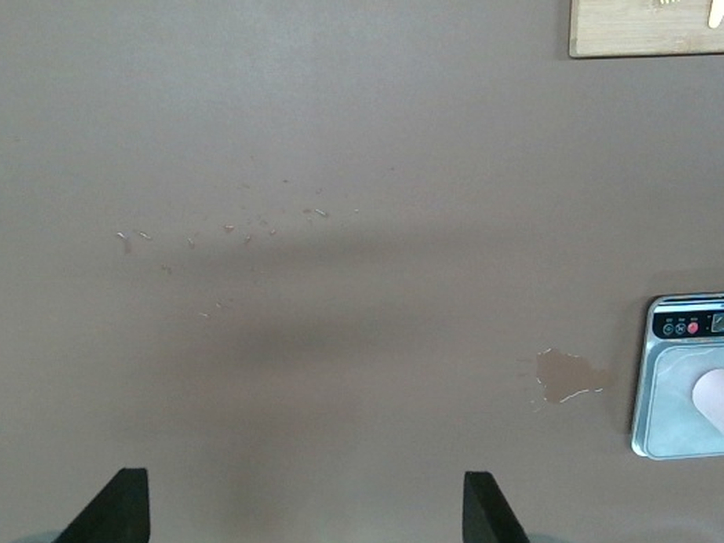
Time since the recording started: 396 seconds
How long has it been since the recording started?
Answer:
It has been 396 seconds since the recording started.
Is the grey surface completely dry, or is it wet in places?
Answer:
It is wet in places, with a small puddle and scattered drops.
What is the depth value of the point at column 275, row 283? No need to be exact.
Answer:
22 in
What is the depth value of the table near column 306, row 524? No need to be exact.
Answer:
25 in
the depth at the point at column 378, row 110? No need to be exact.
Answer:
21 in
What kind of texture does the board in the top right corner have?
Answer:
Light wood grain
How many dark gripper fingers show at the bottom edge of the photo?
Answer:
Two dark fingers
